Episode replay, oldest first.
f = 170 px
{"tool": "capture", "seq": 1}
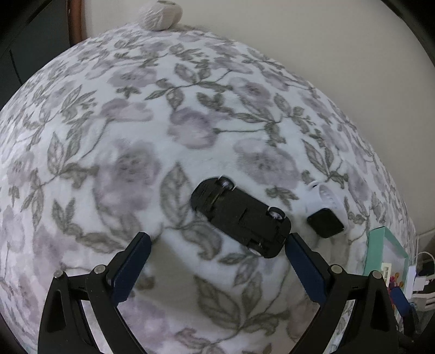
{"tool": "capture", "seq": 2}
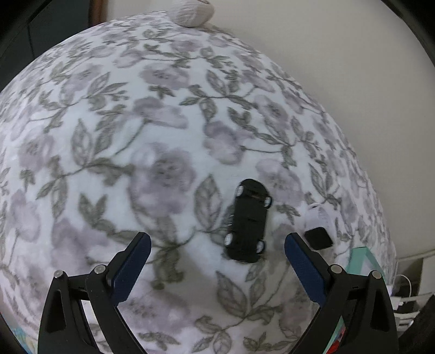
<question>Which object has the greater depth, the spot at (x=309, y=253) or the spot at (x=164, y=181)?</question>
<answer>The spot at (x=164, y=181).</answer>
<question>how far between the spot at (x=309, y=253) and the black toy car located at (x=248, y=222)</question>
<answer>6.5 cm.</answer>
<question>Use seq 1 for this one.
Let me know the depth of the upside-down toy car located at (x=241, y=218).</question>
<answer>11.6 cm.</answer>
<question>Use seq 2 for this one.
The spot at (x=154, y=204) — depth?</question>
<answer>13.7 cm.</answer>
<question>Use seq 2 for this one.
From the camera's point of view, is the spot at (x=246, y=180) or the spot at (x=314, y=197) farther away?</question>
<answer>The spot at (x=314, y=197).</answer>
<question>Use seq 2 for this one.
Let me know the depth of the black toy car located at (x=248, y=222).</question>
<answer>13.9 cm.</answer>
